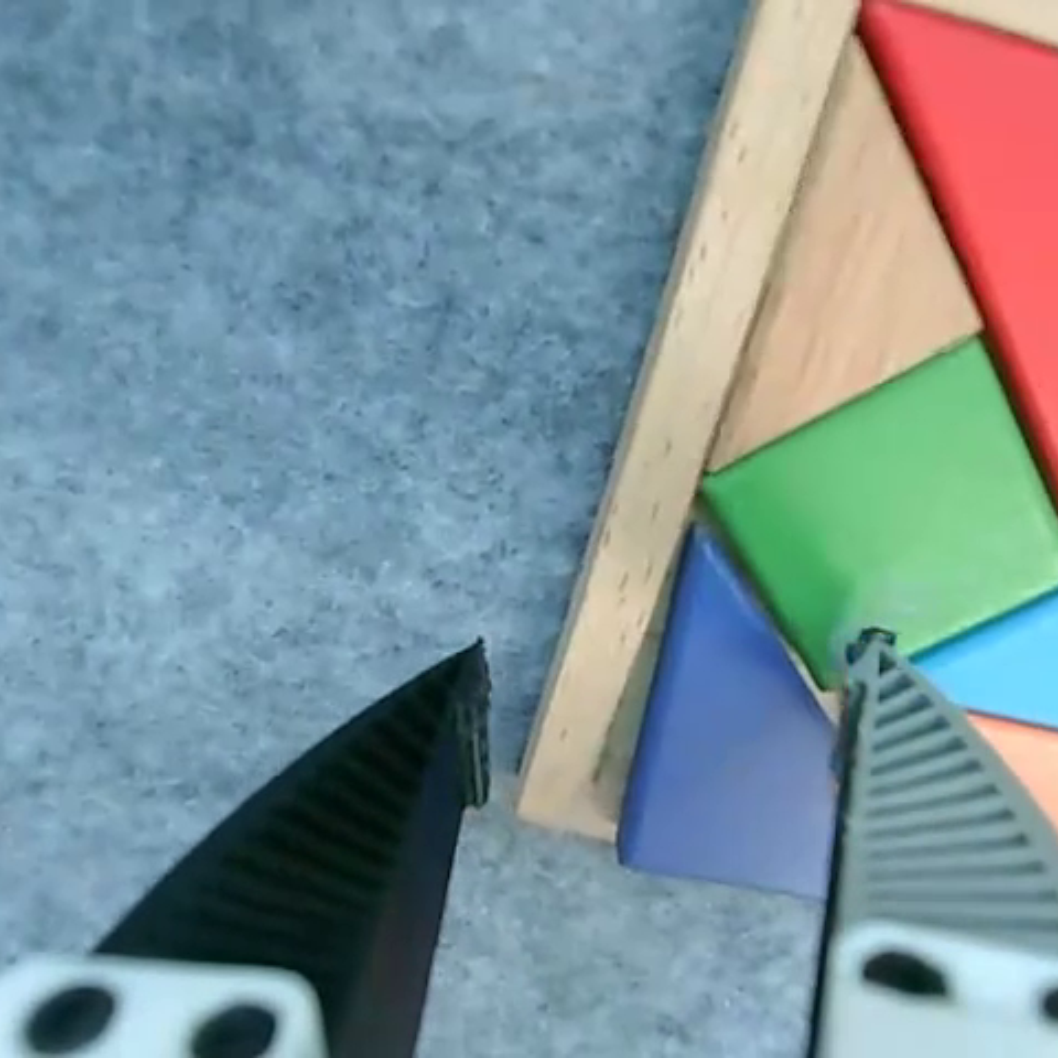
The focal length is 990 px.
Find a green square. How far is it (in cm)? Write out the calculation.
Position in the image: (900, 516)
Endpoints: (760, 589), (1028, 455)
Apparent size = √((1028 - 760)² + (589 - 455)²) = 300 px
Actual size ≈ 3.4 cm
Depth = focal length × actual size / apparent size = 990 × 3.4 / 300 = 11.2 cm
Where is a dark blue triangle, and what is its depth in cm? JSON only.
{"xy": [728, 803], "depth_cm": 13.8}
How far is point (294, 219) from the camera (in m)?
0.117
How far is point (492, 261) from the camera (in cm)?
11.9
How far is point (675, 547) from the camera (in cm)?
12.7
